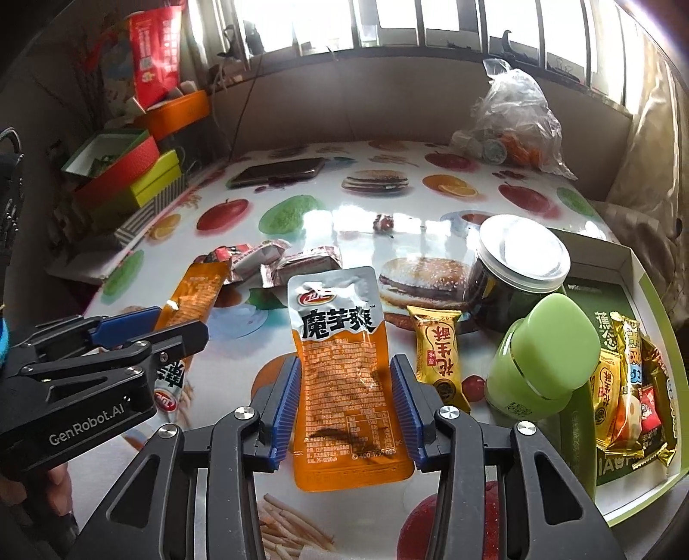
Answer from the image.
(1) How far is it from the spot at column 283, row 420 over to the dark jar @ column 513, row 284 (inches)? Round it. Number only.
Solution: 6
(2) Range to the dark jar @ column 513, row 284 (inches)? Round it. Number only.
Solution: 5
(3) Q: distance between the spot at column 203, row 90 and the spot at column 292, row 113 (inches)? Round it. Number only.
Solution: 10
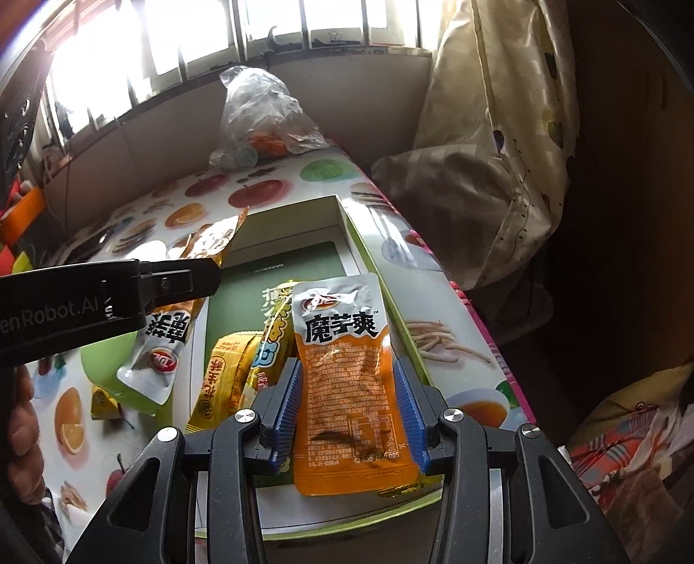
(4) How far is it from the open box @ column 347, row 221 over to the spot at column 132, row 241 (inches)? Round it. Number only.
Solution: 14
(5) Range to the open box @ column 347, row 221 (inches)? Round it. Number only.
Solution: 9
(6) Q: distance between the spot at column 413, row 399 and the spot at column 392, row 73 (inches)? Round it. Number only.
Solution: 27
